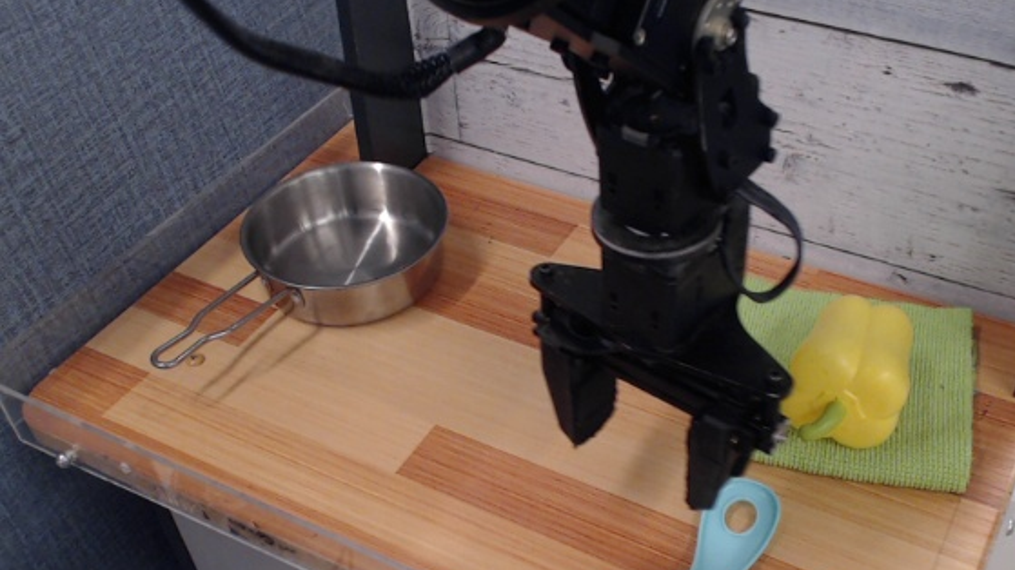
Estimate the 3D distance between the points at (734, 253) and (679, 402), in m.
0.05
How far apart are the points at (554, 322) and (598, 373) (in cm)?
3.0
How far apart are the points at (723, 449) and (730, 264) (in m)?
0.06
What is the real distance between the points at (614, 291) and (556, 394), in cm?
6.5
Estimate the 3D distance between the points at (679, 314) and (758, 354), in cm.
2.9
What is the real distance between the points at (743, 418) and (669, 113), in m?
0.10
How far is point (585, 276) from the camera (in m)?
0.39
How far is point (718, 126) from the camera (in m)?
0.30
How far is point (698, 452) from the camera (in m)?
0.37
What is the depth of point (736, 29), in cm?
28.7
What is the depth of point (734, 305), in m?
0.37
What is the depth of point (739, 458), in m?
0.40
